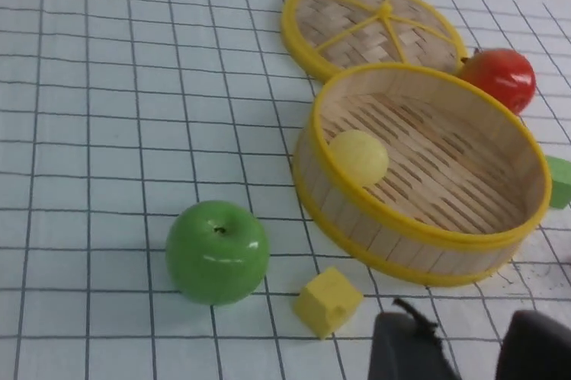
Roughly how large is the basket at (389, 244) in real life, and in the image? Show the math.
True span: about 20.9 cm
Edges: (305, 126), (539, 225)
Apparent span = sqrt((539 - 305)^2 + (225 - 126)^2) = 254 px
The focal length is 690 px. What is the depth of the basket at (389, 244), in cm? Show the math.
Distance = focal length * true span / apparent span = 690 * 20.9 / 254 = 56.8 cm
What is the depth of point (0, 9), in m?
0.746
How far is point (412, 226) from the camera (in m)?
0.542
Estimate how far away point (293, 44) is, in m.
0.762
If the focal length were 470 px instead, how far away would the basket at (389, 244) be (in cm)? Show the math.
Distance = focal length * true span / apparent span = 470 * 20.9 / 254 = 38.7 cm
